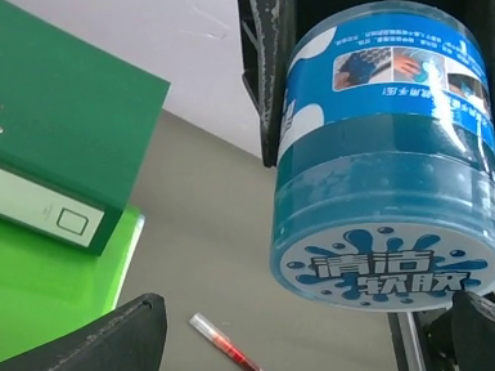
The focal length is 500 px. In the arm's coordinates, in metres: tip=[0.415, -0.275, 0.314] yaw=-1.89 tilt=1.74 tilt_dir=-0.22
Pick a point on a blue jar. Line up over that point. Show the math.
Blue jar: at (394, 174)
Spot straight below the gripper: (305, 303)
Error right in the image ≈ -0.005 m, after correcting for the viewing angle (in raw pixels, the point is right of the landing spot)
Error up in the image ≈ -0.006 m, after correcting for the viewing angle (in raw pixels, the point is above the landing spot)
Image right, in the arm's axes = (cos(yaw), sin(yaw)) = (cos(-1.89), sin(-1.89)) = (-0.314, -0.949)
Image up, in the arm's axes = (-sin(yaw), cos(yaw)) = (0.949, -0.314)
Move = error right · image right + error up · image up = -0.005 · (-0.314, -0.949) + (-0.006) · (0.949, -0.314) = (-0.004, 0.007) m
Goal = tip + move = (0.415, -0.275) + (-0.004, 0.007) = (0.411, -0.268) m
Distance to move = √((-0.004)² + 0.007²) = 0.008 m
Lined up before the move (within 0.02 m)? 0.008 < 0.02, so yes
